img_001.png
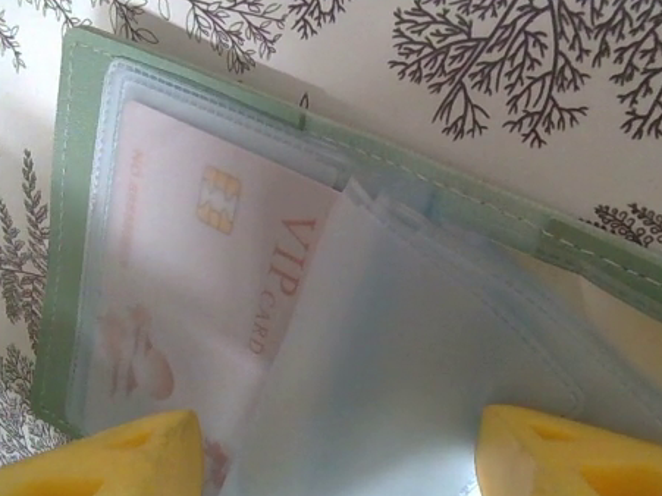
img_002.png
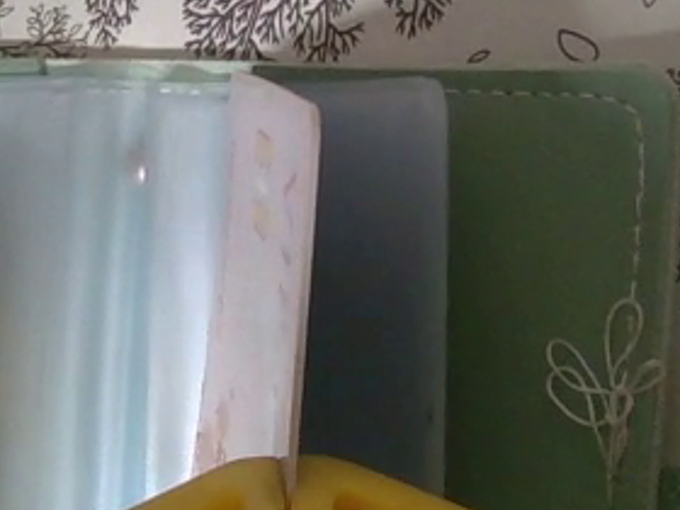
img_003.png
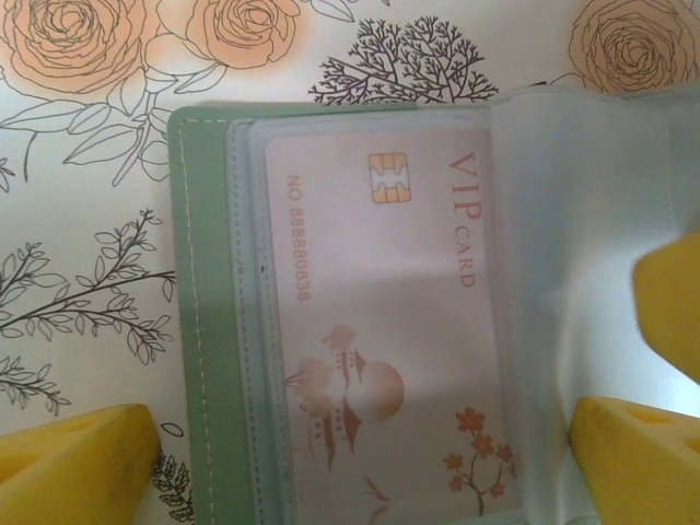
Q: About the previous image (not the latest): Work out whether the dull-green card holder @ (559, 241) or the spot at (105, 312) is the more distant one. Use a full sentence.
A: Of the dull-green card holder @ (559, 241) and the spot at (105, 312), the one with the larger depth is the spot at (105, 312).
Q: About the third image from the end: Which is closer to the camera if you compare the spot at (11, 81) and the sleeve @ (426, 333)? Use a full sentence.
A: Looking at the spot at (11, 81) and the sleeve @ (426, 333), what sits nearer the lens is the sleeve @ (426, 333).
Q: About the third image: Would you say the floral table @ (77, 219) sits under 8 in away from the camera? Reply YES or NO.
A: YES
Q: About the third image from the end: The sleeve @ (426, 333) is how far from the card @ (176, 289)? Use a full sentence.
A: Measured point to point, the card @ (176, 289) and the sleeve @ (426, 333) are 2.1 in apart.
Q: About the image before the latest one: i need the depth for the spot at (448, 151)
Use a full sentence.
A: In camera coordinates, the spot at (448, 151) has a depth of 4.4 in.
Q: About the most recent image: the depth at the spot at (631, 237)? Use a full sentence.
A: The scene depth at the spot at (631, 237) is 4.0 in.
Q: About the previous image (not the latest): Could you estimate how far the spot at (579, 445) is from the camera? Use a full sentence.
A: The camera is separated from the spot at (579, 445) by 4.2 in.
